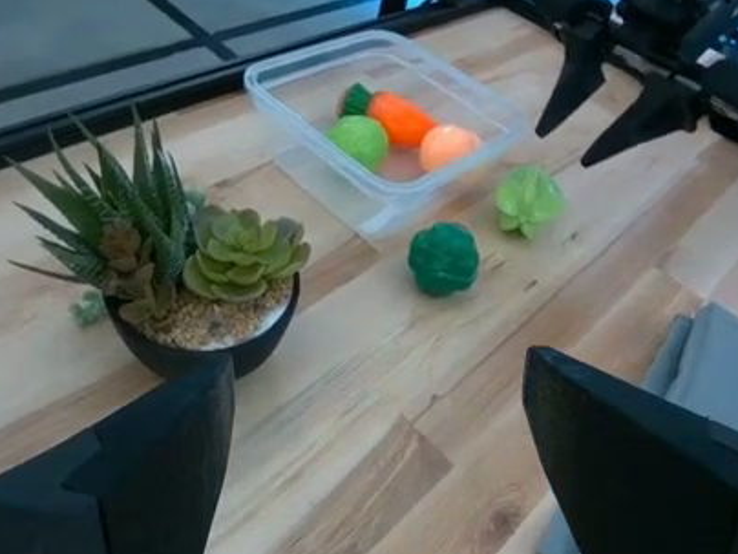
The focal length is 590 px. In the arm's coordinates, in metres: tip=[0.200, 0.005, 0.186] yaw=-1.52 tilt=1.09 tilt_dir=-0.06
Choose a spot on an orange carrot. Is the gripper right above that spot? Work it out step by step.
Orange carrot: at (382, 105)
Where the gripper would land: below the picture
Error right in the picture ≈ 0.075 m
Error up in the picture ≈ 0.379 m
Picture right, in the arm's axes = (cos(yaw), sin(yaw)) = (cos(-1.52), sin(-1.52)) = (0.051, -0.999)
Picture up, in the arm's axes = (-sin(yaw), cos(yaw)) = (0.999, 0.051)
Move = error right * picture right + error up * picture up = 0.075 * (0.051, -0.999) + 0.379 * (0.999, 0.051) = (0.382, -0.056) m
Target = tip + move = (0.200, 0.005) + (0.382, -0.056) = (0.582, -0.051) m
Length of the move = sqrt(0.382^2 + (-0.056)^2) = 0.386 m
Lined up (within 0.02 m)? 0.386 >= 0.02, so no
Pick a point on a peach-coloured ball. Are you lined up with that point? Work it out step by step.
Peach-coloured ball: at (452, 141)
Where the gripper would land: below the picture
Error right in the picture ≈ 0.122 m
Error up in the picture ≈ 0.320 m
Picture right, in the arm's axes = (cos(yaw), sin(yaw)) = (cos(-1.52), sin(-1.52)) = (0.051, -0.999)
Picture up, in the arm's axes = (-sin(yaw), cos(yaw)) = (0.999, 0.051)
Move = error right * picture right + error up * picture up = 0.122 * (0.051, -0.999) + 0.320 * (0.999, 0.051) = (0.326, -0.106) m
Target = tip + move = (0.200, 0.005) + (0.326, -0.106) = (0.526, -0.101) m
Length of the move = sqrt(0.326^2 + (-0.106)^2) = 0.343 m
Lined up (within 0.02 m)? 0.343 >= 0.02, so no
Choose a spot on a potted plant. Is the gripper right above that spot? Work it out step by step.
Potted plant: at (192, 266)
Where the gripper would land: below the picture
Error right in the picture ≈ -0.049 m
Error up in the picture ≈ 0.141 m
Picture right, in the arm's axes = (cos(yaw), sin(yaw)) = (cos(-1.52), sin(-1.52)) = (0.051, -0.999)
Picture up, in the arm's axes = (-sin(yaw), cos(yaw)) = (0.999, 0.051)
Move = error right * picture right + error up * picture up = -0.049 * (0.051, -0.999) + 0.141 * (0.999, 0.051) = (0.138, 0.056) m
Target = tip + move = (0.200, 0.005) + (0.138, 0.056) = (0.338, 0.061) m
Length of the move = sqrt(0.138^2 + 0.056^2) = 0.149 m
Lined up (within 0.02 m)? 0.149 >= 0.02, so no
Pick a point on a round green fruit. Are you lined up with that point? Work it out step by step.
Round green fruit: at (358, 136)
Where the gripper would land: below the picture
Error right in the picture ≈ 0.054 m
Error up in the picture ≈ 0.331 m
Picture right, in the arm's axes = (cos(yaw), sin(yaw)) = (cos(-1.52), sin(-1.52)) = (0.051, -0.999)
Picture up, in the arm's axes = (-sin(yaw), cos(yaw)) = (0.999, 0.051)
Move = error right * picture right + error up * picture up = 0.054 * (0.051, -0.999) + 0.331 * (0.999, 0.051) = (0.333, -0.037) m
Target = tip + move = (0.200, 0.005) + (0.333, -0.037) = (0.533, -0.032) m
Length of the move = sqrt(0.333^2 + (-0.037)^2) = 0.335 m
Lined up (within 0.02 m)? 0.335 >= 0.02, so no
